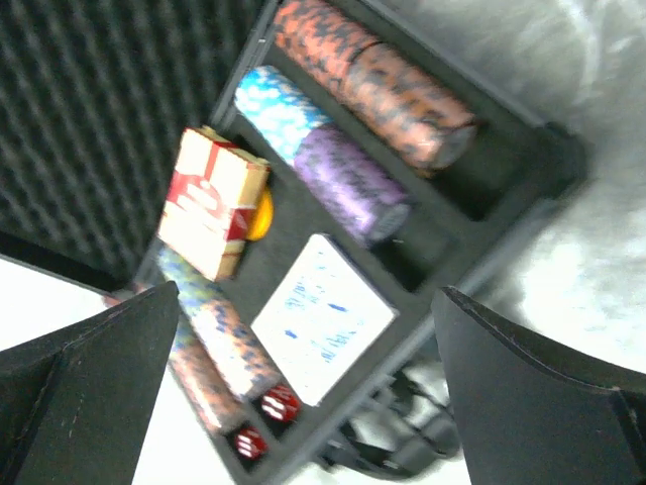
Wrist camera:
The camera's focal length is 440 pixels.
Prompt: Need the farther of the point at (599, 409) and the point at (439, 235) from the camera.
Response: the point at (439, 235)

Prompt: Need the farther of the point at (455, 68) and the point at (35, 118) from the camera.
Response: the point at (35, 118)

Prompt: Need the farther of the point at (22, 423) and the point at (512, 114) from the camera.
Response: the point at (512, 114)

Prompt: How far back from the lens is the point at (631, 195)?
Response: 217 millimetres

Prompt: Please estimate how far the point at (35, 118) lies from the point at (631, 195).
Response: 402 millimetres

